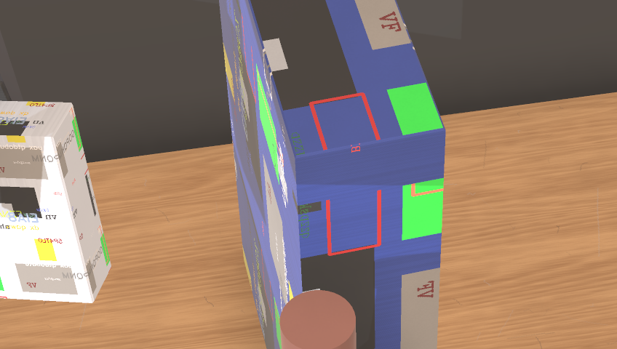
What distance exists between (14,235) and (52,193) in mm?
33

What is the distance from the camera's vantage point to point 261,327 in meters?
0.962

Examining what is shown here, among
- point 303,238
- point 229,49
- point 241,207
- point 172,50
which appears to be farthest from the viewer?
point 172,50

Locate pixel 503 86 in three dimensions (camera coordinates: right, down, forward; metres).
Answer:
(0.122, -0.055, 1.079)

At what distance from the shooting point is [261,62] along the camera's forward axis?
0.708 m

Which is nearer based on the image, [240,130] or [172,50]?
[240,130]

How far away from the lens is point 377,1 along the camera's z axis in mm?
710

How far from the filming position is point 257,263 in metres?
0.907

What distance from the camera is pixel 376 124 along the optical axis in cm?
66.4

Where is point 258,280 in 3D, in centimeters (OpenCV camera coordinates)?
(-2.7, 5.6, 92.2)

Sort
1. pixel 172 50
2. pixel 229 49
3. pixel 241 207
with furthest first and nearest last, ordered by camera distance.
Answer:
pixel 172 50 → pixel 241 207 → pixel 229 49

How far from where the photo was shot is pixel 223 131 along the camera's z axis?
42.13 inches

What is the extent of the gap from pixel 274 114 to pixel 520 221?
347 mm

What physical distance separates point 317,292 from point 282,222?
6.2cm

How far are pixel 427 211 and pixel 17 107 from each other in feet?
0.590

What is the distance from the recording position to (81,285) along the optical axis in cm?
75.3

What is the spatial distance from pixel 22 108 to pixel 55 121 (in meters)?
0.020

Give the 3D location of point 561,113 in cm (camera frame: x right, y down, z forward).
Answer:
(15.6, -3.8, 106.7)

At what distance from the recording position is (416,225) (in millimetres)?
701

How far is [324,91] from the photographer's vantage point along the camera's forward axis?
2.222 feet

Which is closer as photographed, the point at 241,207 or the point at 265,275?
the point at 265,275

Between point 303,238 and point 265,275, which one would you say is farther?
point 265,275

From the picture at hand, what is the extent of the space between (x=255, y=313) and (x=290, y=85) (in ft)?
1.031
